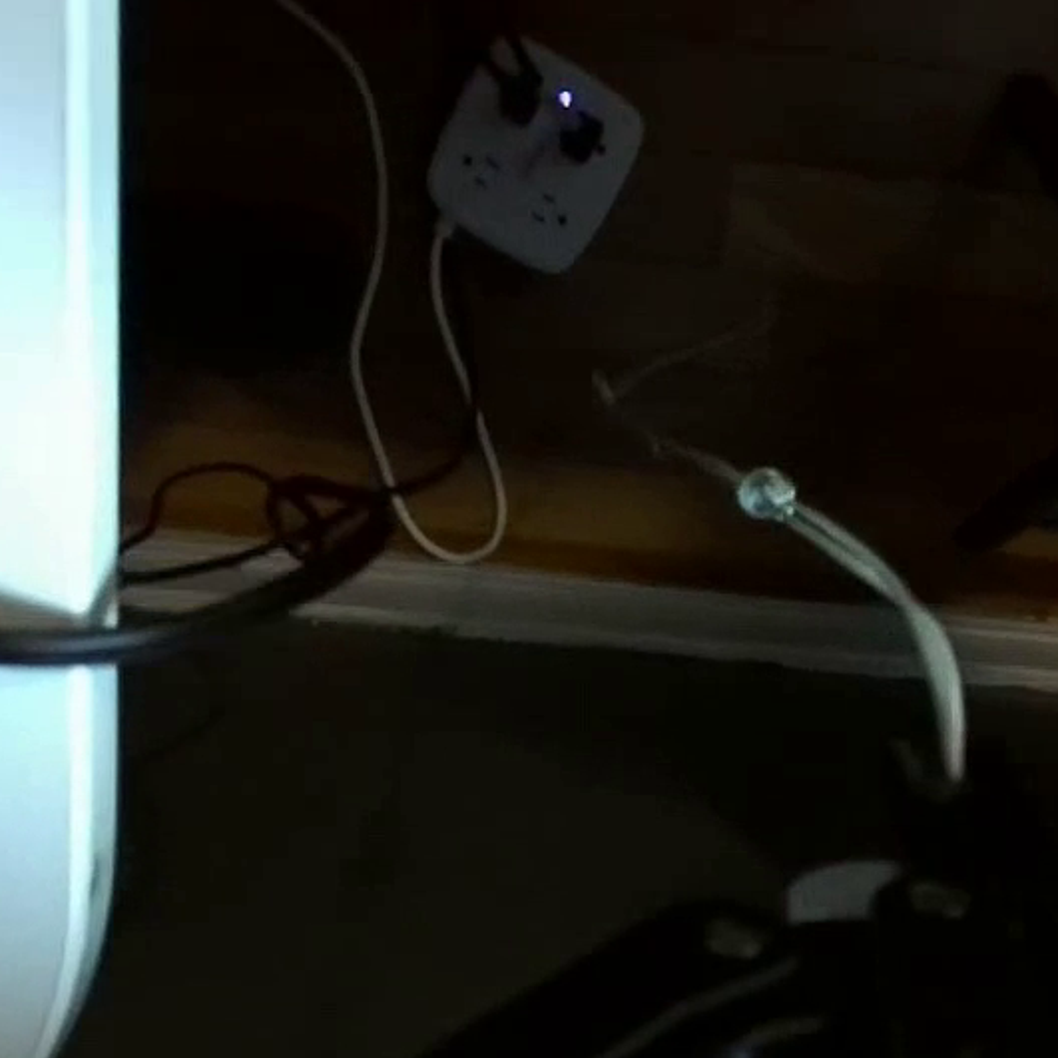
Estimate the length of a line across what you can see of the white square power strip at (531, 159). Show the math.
True span ≈ 10.8 cm
Edges: (487, 242), (580, 70)
Span in pixels = √((580 − 487)² + (242 − 70)²) = 196 px
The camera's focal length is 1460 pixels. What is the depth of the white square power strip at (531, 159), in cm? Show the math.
Depth = focal length × true span ÷ span in pixels = 1460 × 10.8 ÷ 196 = 80.4 cm
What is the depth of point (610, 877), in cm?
53.3
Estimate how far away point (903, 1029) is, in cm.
10.1
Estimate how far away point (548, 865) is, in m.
0.54
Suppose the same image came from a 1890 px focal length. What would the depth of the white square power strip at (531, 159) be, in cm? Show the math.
Depth = focal length × true span ÷ span in pixels = 1890 × 10.8 ÷ 196 = 104.1 cm
